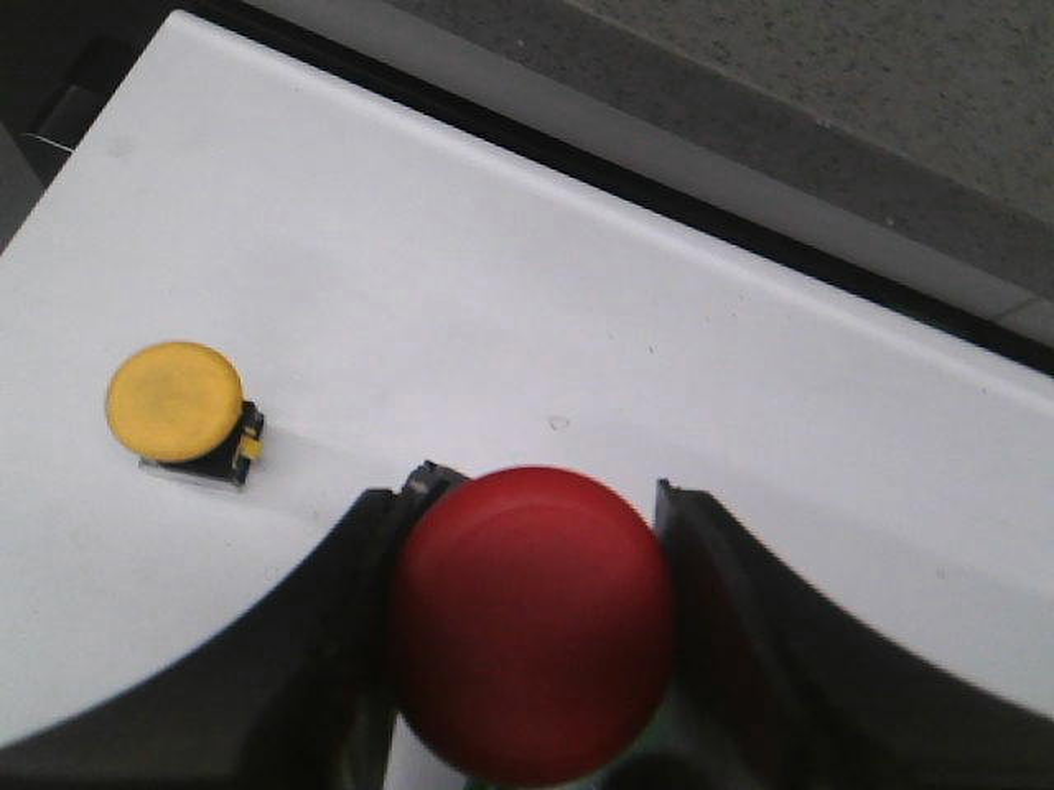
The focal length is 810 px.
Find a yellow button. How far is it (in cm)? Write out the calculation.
Position in the image: (173, 399)
Edge pixels: (174, 343), (174, 461)
Size in the image = 461 - 343 = 118 px
Real size ≈ 3.6 cm
Depth = focal length × real size / size in the image = 810 × 3.6 / 118 = 24.7 cm
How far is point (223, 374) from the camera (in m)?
0.248
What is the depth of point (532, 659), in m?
0.099
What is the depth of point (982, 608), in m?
0.352
